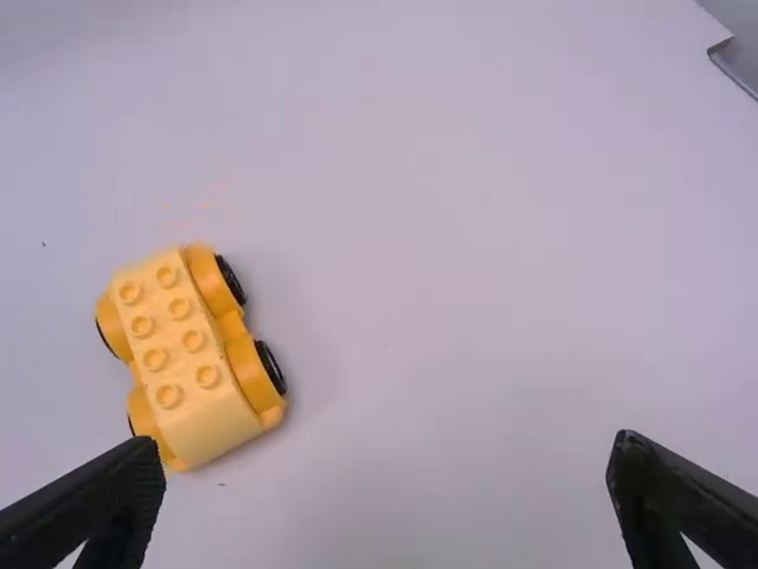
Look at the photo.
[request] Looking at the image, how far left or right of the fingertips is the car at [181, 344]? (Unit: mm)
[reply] 78 left
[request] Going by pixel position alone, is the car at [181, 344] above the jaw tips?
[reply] yes
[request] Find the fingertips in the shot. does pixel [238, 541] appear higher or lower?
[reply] lower
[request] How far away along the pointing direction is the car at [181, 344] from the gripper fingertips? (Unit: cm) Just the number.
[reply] 8.2
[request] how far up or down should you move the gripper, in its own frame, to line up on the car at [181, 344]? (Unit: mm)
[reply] 25 down
